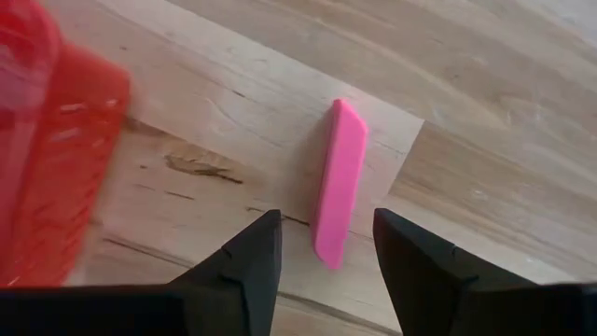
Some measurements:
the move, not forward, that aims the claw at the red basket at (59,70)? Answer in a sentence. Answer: Move 60 mm to the left and 53 mm up to align with the red basket.
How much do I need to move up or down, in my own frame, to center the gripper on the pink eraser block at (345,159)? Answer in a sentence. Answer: Moving 24 mm up aligns it.
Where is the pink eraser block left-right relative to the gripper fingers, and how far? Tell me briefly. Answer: Estimate: 3 mm to the right.
